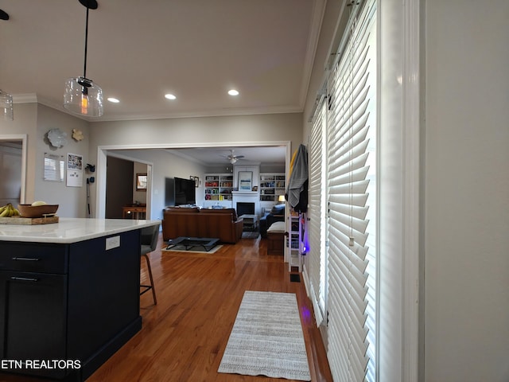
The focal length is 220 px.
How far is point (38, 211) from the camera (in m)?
1.688
